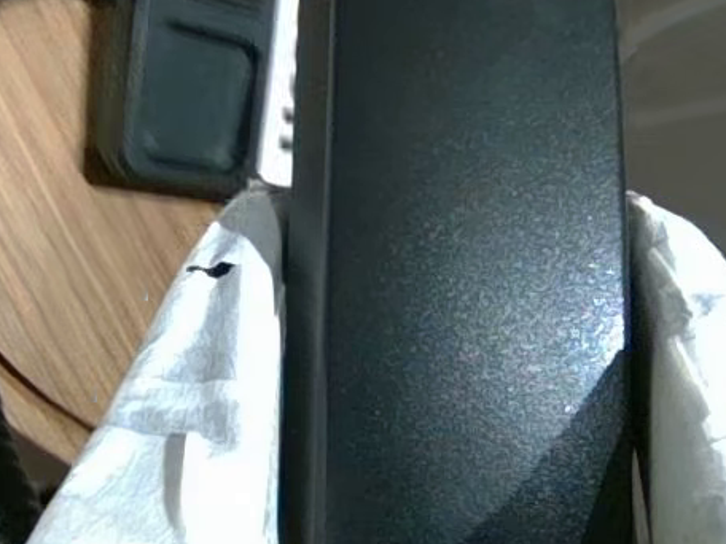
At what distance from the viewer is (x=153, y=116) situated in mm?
432

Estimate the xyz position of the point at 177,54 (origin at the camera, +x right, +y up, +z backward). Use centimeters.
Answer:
(-7.7, 9.1, -43.3)

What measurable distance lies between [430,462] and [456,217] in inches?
0.92

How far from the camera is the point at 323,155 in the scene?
0.099m

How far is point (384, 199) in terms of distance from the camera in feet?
0.321

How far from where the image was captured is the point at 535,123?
0.102m

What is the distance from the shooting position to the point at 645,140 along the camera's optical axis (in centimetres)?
115.9

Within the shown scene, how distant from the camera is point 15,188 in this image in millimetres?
424

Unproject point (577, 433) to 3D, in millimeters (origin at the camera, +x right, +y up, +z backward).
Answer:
(20, -15, -94)

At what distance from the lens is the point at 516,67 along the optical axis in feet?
0.341

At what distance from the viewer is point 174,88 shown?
436mm

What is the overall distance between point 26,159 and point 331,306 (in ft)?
1.193

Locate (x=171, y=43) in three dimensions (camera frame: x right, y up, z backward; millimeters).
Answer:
(-79, 95, -431)

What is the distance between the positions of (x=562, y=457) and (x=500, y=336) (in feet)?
0.040

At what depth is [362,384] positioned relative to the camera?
3.65 inches

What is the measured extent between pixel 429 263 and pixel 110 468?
0.118ft
